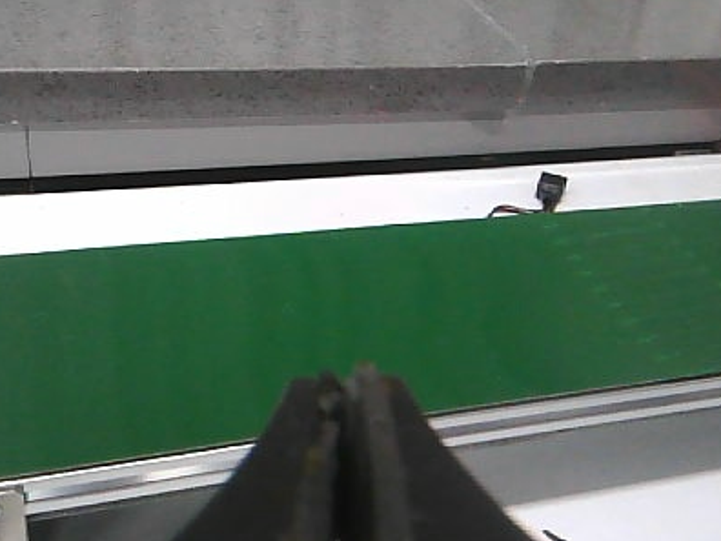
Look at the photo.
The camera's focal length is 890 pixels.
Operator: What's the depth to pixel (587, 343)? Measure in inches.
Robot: 18.4 inches
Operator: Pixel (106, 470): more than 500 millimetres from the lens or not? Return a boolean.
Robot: False
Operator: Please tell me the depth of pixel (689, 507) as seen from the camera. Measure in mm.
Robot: 485 millimetres
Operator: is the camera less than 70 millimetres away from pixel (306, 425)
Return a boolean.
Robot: False
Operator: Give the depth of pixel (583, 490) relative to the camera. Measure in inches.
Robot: 19.1 inches
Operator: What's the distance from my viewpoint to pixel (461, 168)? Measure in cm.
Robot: 75.0 centimetres
